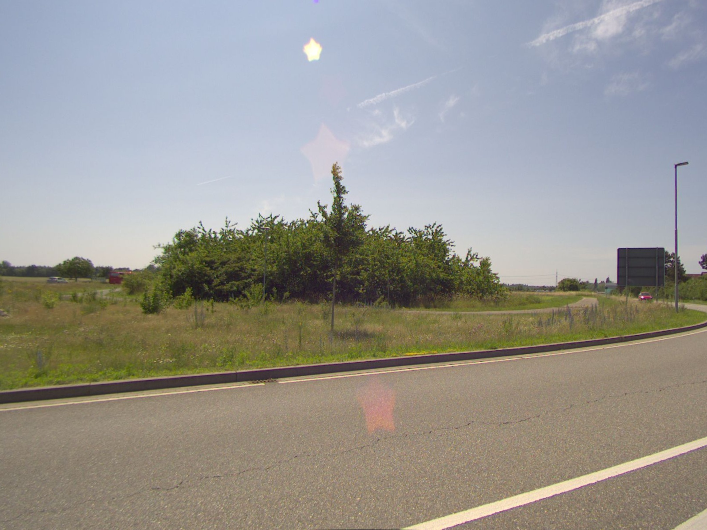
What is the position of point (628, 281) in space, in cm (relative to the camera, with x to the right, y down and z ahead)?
(2270, 132, 3512)

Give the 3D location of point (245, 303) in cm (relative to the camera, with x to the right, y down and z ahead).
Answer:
(-526, 179, 2150)

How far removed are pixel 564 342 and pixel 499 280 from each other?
25.1m

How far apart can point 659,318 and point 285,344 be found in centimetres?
1636

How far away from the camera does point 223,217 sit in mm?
48334

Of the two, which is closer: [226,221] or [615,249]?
[615,249]

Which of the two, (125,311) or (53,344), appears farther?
(125,311)

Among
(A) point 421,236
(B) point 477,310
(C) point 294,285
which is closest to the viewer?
(B) point 477,310

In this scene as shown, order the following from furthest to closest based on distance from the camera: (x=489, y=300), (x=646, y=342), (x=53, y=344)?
(x=489, y=300) > (x=646, y=342) > (x=53, y=344)

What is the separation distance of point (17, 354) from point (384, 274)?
25946 mm

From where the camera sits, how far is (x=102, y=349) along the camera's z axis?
931 centimetres

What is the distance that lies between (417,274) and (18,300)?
77.5ft

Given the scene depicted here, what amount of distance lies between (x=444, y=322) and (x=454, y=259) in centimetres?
1979

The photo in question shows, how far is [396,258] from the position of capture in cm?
3417

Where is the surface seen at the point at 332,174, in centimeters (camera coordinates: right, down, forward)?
(-75, -303, 1518)

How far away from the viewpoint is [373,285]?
33.1 m

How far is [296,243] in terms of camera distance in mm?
36560

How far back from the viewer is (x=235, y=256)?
37.6 meters

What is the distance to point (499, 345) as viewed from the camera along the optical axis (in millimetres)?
9747

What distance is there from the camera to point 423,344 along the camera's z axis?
32.9 feet

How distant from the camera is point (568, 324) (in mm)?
14262

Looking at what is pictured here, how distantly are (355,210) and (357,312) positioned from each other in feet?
23.0
